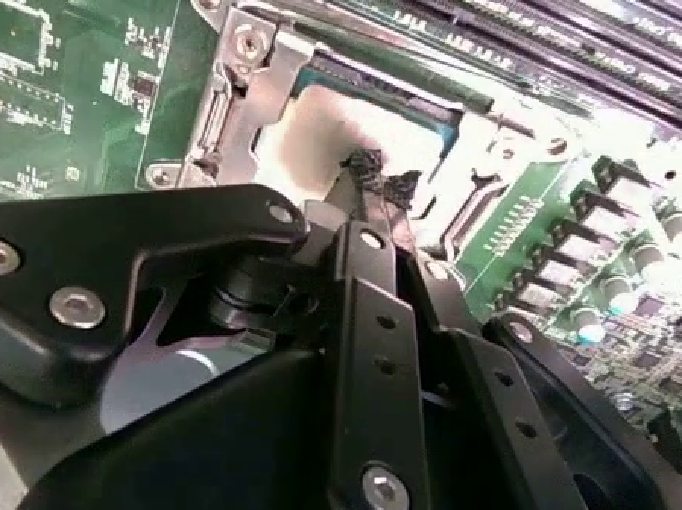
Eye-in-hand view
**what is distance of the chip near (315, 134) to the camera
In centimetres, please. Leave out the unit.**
15.3

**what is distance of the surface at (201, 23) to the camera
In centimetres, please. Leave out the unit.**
14.4

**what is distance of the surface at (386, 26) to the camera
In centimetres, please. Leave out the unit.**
13.9

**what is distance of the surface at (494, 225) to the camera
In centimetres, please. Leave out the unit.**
17.5

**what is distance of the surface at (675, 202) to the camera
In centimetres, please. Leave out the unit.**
16.6

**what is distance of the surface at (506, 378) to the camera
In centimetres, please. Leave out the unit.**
9.4

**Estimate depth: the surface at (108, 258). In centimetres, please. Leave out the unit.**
8.1

